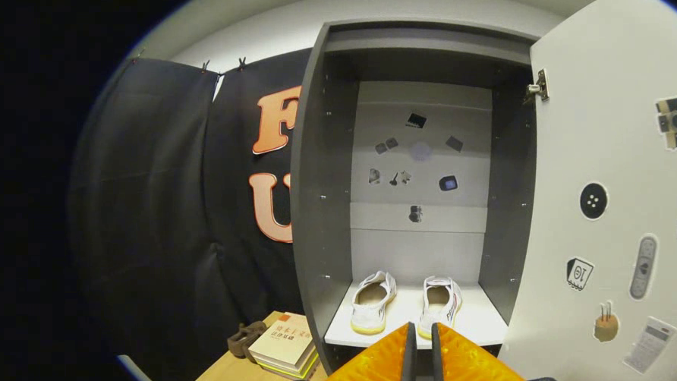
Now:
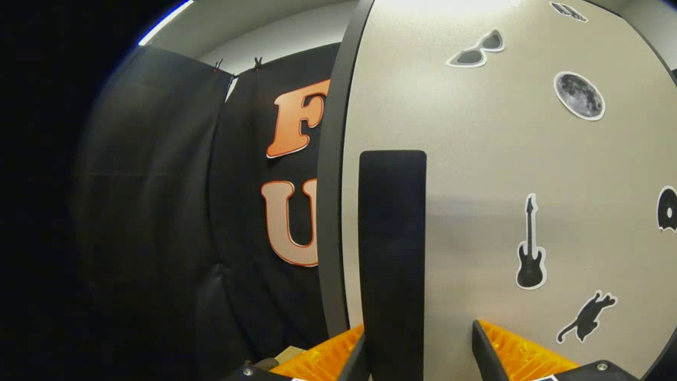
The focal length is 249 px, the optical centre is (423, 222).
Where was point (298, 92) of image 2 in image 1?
[278, 95]
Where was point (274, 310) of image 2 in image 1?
[261, 282]
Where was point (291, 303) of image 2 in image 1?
[275, 276]
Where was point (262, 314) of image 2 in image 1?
[251, 287]
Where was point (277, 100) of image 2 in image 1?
[260, 102]
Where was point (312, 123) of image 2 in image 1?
[290, 125]
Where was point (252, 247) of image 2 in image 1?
[241, 227]
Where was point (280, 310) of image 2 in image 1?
[266, 282]
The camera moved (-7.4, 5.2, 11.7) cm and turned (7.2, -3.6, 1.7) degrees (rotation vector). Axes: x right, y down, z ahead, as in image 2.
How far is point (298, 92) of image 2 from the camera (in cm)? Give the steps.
Same point in image 1: (278, 95)
Lens distortion: too large to triangulate
Estimated depth ≈ 65.1 cm
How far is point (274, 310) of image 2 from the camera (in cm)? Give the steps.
Same point in image 1: (261, 282)
Lens distortion: too large to triangulate
Estimated depth ≈ 66.1 cm
